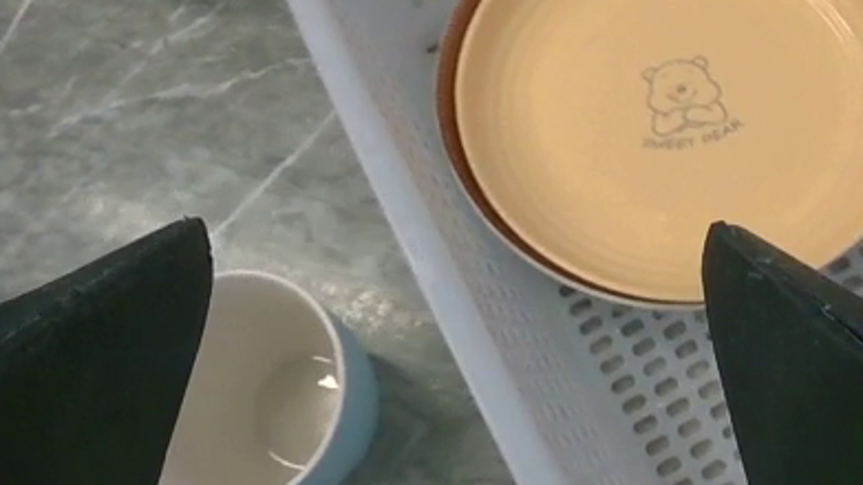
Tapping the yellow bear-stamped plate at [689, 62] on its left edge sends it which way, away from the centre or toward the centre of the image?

Away from the centre

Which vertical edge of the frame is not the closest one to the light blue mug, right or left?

Right

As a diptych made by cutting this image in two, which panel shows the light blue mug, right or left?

Left

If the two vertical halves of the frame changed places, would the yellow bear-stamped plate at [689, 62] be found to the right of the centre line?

No

